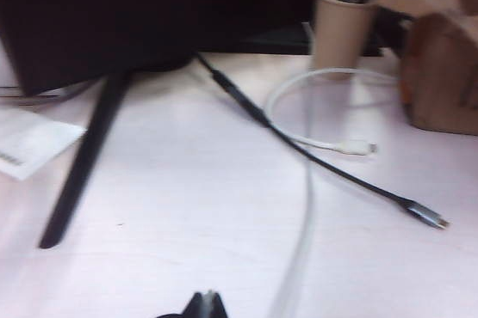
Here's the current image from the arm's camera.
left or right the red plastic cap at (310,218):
Not visible.
